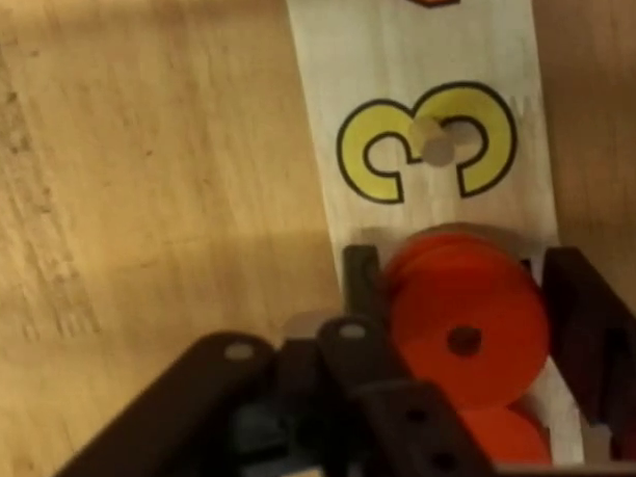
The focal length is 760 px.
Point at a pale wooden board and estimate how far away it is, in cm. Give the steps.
Pixel: (386, 48)
Edges: (295, 45), (531, 18)
Span in the image = √((531 - 295)² + (45 - 18)²) = 238 px
Actual span ≈ 5.6 cm
Depth = focal length × actual span / span in the image = 760 × 5.6 / 238 = 17.9 cm
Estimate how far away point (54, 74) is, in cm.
19.0
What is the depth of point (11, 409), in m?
0.214
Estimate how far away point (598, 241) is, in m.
0.191
